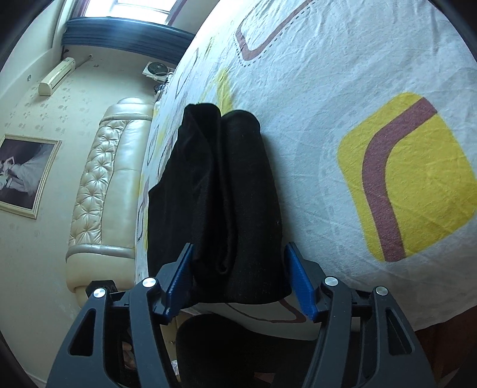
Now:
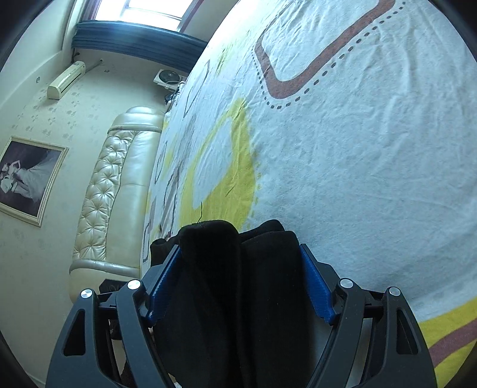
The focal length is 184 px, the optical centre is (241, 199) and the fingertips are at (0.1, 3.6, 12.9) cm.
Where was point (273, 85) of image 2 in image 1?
[246, 53]
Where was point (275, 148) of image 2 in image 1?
[246, 87]
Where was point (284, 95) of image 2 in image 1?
[252, 57]
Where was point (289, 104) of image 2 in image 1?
[255, 61]
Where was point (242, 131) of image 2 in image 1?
[225, 86]
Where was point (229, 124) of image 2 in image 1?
[215, 86]
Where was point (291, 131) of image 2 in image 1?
[255, 74]
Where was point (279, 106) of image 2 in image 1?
[248, 64]
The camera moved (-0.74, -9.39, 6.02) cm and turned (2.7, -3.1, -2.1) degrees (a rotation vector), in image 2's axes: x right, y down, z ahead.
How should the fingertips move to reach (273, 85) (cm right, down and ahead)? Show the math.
In image 1: (246, 53)
Lens distortion: too large to triangulate
Depth ≈ 17.5 cm
Right of the camera ≈ 3.7 cm
Down from the camera ≈ -12.9 cm
Offset = (right, down, depth) - fingertips = (3.7, -12.9, 17.5) - (0.1, 3.6, 12.9) = (3.6, -16.5, 4.6) cm
Is that point where the fingertips would close? no
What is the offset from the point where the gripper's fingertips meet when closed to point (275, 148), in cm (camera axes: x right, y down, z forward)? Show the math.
In image 1: (246, 87)
Lens distortion: too large to triangulate
Depth ≈ 15.7 cm
Right of the camera ≈ 3.1 cm
Down from the camera ≈ -4.6 cm
Offset = (right, down, depth) - fingertips = (3.1, -4.6, 15.7) - (0.1, 3.6, 12.9) = (3.0, -8.2, 2.8) cm
Is that point where the fingertips would close? no
